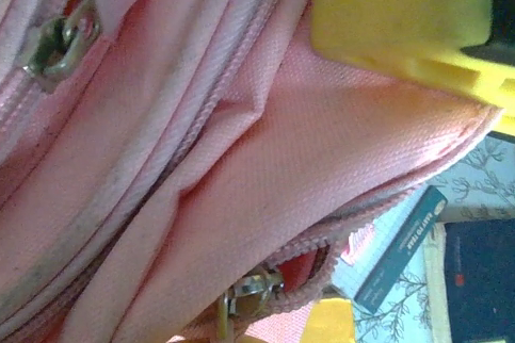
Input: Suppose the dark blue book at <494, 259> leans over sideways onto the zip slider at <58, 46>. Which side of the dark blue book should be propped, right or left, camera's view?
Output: Left
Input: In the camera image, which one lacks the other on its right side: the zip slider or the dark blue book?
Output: The dark blue book
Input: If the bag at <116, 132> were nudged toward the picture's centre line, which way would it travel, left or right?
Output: Right
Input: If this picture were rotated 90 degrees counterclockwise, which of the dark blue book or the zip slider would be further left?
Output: The zip slider
